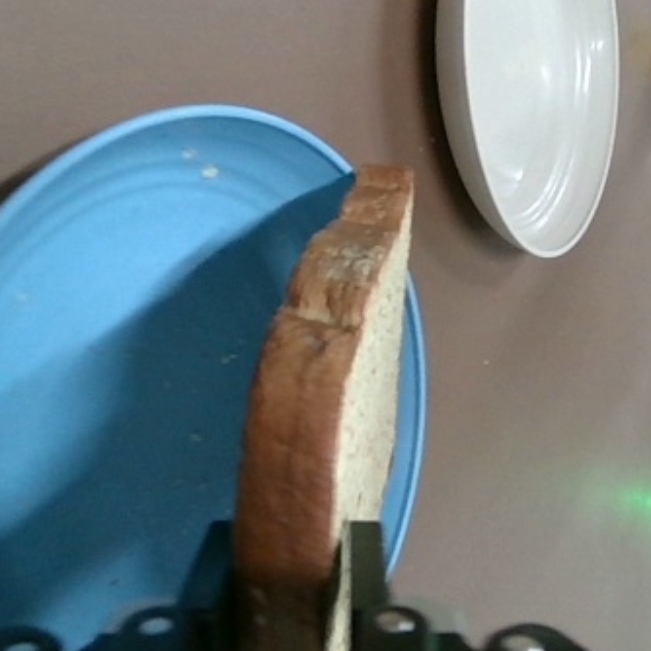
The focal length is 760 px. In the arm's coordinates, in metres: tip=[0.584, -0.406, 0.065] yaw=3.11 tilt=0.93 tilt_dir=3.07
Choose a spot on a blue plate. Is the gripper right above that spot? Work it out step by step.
Blue plate: pixel (45, 466)
Going straight down, the gripper lands at: (117, 497)
Offset right in the image: about -0.020 m
Offset up in the image: about 0.014 m
Image right, in the arm's axes = (cos(yaw), sin(yaw)) = (cos(3.11), sin(3.11)) = (-1.000, 0.032)
Image up, in the arm's axes = (-sin(yaw), cos(yaw)) = (-0.032, -1.000)
Move = offset right * image right + offset up * image up = -0.020 * (-1.000, 0.032) + 0.014 * (-0.032, -1.000) = (0.020, -0.015) m
Goal = tip + move = (0.584, -0.406) + (0.020, -0.015) = (0.604, -0.421) m
Distance to move = sqrt(0.020^2 + (-0.015)^2) = 0.025 m
Lined up (within 0.02 m)? 0.025 >= 0.02, so no
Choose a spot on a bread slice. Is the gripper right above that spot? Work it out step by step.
Bread slice: pixel (322, 447)
Going straight down, the gripper lands at: (117, 497)
Offset right in the image: about -0.020 m (measured parallel to the ground, though from here the point appears right of the landing spot)
Offset up in the image: about 0.037 m
Image right, in the arm's axes = (cos(yaw), sin(yaw)) = (cos(3.11), sin(3.11)) = (-1.000, 0.032)
Image up, in the arm's axes = (-sin(yaw), cos(yaw)) = (-0.032, -1.000)
Move = offset right * image right + offset up * image up = -0.020 * (-1.000, 0.032) + 0.037 * (-0.032, -1.000) = (0.019, -0.038) m
Goal = tip + move = (0.584, -0.406) + (0.019, -0.038) = (0.603, -0.444) m
Distance to move = sqrt(0.019^2 + (-0.038)^2) = 0.042 m
Lined up (within 0.02 m)? 0.042 >= 0.02, so no
